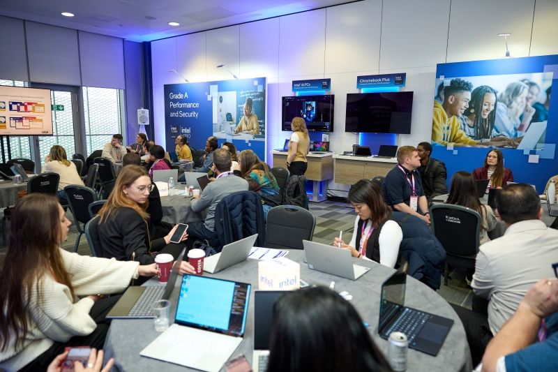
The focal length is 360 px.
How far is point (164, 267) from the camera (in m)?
2.025
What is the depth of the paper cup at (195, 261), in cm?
204.1
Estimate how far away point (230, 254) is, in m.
2.199
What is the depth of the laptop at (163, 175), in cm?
521.1
